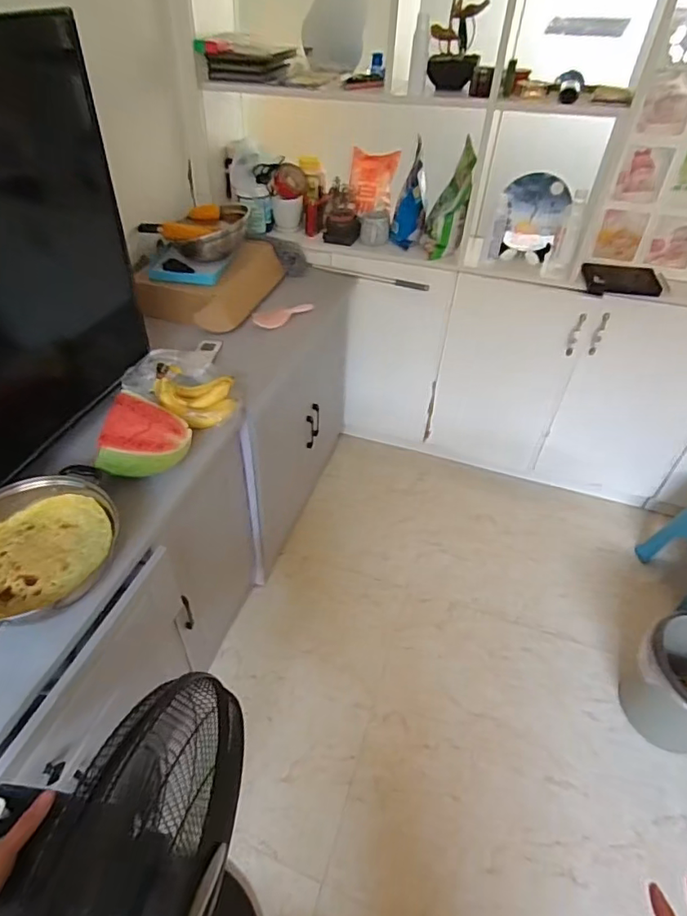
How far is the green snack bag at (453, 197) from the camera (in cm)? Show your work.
Opposite edges: (467, 137), (438, 259)
Real size ≈ 37.5 cm
Size in the image = √((467 - 438)² + (259 - 137)²) = 125 px
Focal length ≈ 530 px
Distance = focal length × real size / size in the image = 530 × 37.5 / 125 = 159.0 cm
